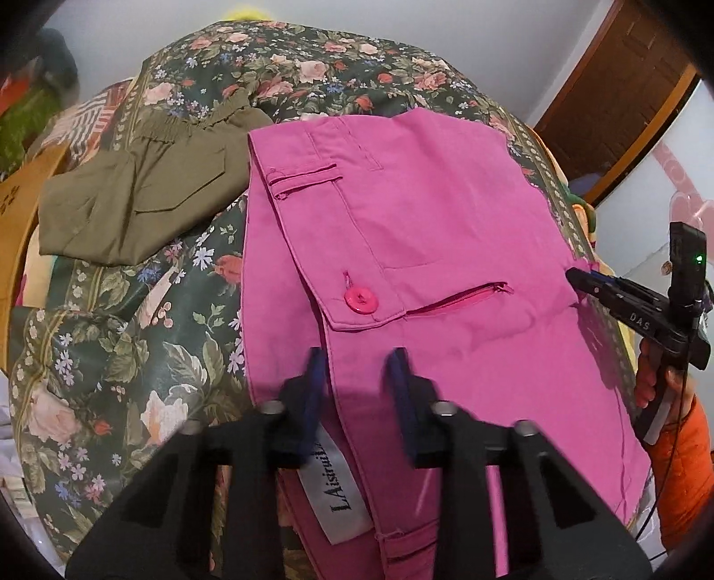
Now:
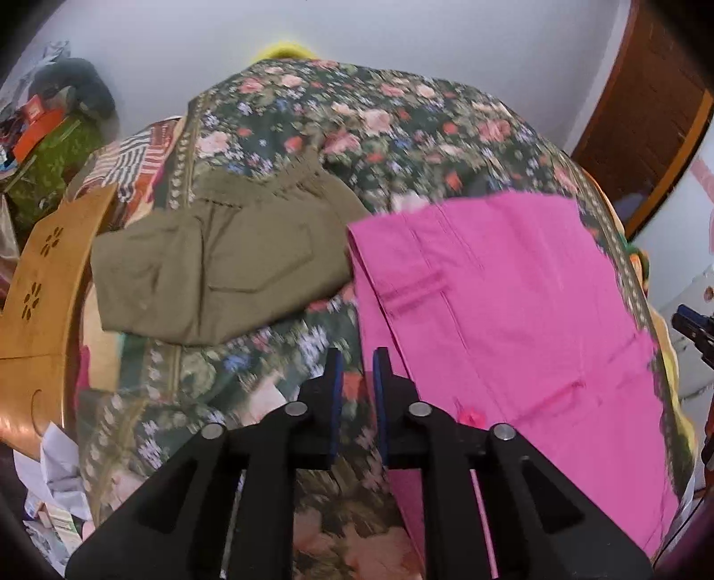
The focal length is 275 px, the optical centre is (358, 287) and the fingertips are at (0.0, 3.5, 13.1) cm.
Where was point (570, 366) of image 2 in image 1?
[487, 268]
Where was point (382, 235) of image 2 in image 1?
[279, 137]
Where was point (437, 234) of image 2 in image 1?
[335, 137]
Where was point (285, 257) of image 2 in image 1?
[202, 176]
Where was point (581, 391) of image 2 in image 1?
[505, 297]
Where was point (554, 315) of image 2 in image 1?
[470, 222]
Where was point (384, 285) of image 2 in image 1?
[273, 173]
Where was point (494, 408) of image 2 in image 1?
[390, 291]
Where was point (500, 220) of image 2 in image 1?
[406, 134]
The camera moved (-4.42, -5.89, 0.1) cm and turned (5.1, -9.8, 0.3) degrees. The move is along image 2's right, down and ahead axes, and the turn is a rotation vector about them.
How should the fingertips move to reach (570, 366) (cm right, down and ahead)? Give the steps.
Match in image 1: (487, 268)
Lens distortion: too large to triangulate
Depth ~ 15.9 cm
Right of the camera ~ 16.4 cm
Down from the camera ~ 6.1 cm
From the fingertips = (right, down, depth) - fingertips = (16.4, 6.1, 15.9) - (0.0, 3.5, 13.1) = (16.4, 2.6, 2.8) cm
Between the fingers? no
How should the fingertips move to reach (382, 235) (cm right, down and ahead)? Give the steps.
Match in image 1: (279, 137)
Lens distortion: too large to triangulate
Depth ~ 19.1 cm
Right of the camera = (x - centre x) * depth / focal length = (382 - 358) * 19.1 / 275 = 1.7 cm
Down from the camera = (y - centre y) * depth / focal length = (235 - 287) * 19.1 / 275 = -3.6 cm
From the fingertips = (right, down, depth) - fingertips = (1.7, -3.6, 19.1) - (0.0, 3.5, 13.1) = (1.7, -7.1, 6.0) cm
Between the fingers? no
